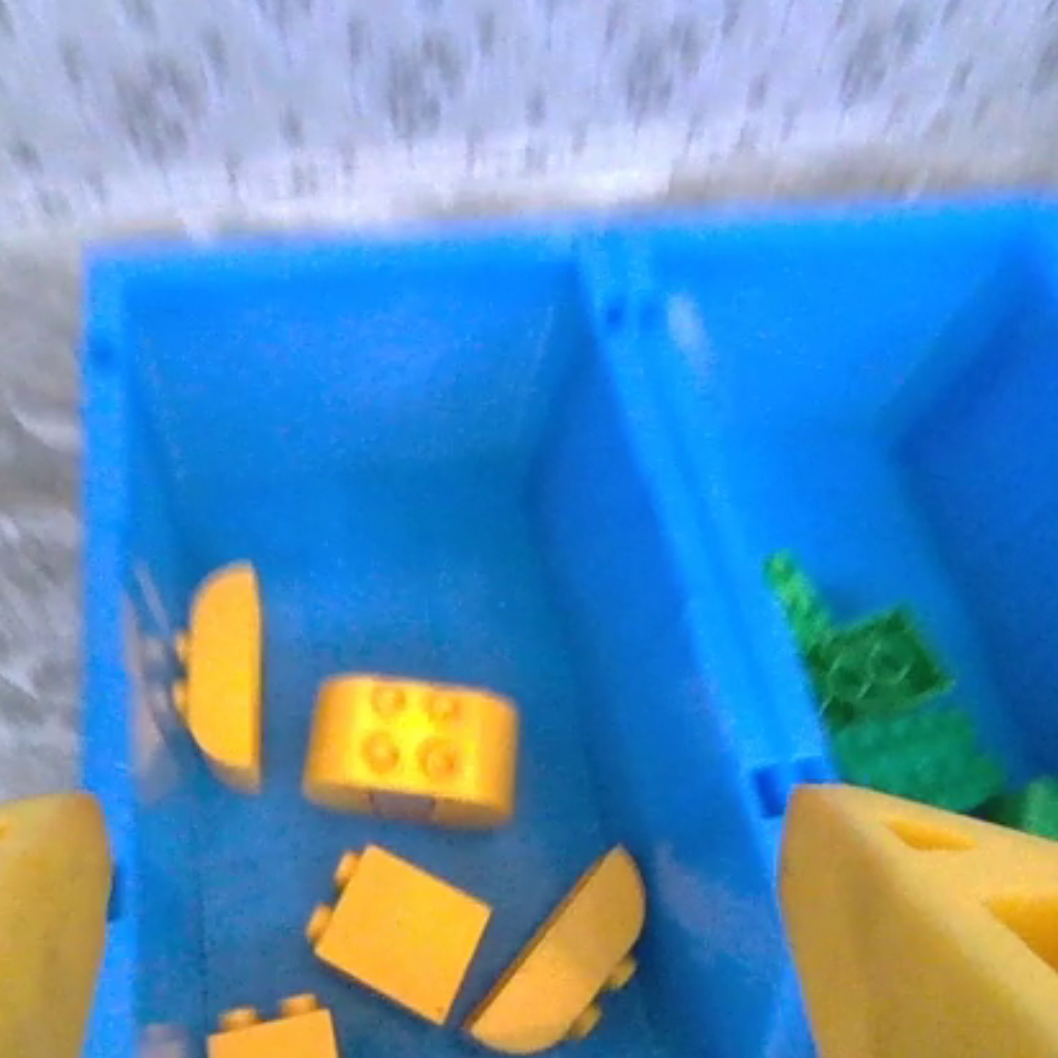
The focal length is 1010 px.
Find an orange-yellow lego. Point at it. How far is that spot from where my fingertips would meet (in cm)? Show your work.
Where the fingertips would meet: pixel (439, 846), depth ≈ 9.3 cm
Orange-yellow lego: pixel (541, 1005), depth ≈ 26.3 cm
Forward = object depth - fingertip depth = 26.3 - 9.3 = 17.0 cm
Right of the fingertips ≈ 2.9 cm
Down from the fingertips ≈ 10.6 cm
Straight-line distance = √(forward² + right² + down²) = √(17.0² + 2.9² + 10.6²) = 20.2 cm
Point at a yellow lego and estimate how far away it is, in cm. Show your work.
Position in the image: (403, 933)
Opposite edges: (338, 899), (467, 967)
Size in pixels = √((467 - 338)² + (967 - 899)²) = 146 px
Real size ≈ 3.9 cm
Depth = focal length · real size / size in pixels = 1010 · 3.9 / 146 = 27.0 cm
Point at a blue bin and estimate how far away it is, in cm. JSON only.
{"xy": [505, 459], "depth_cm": 37.9}
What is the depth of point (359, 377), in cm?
32.2
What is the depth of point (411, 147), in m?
0.48
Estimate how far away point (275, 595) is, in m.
0.35
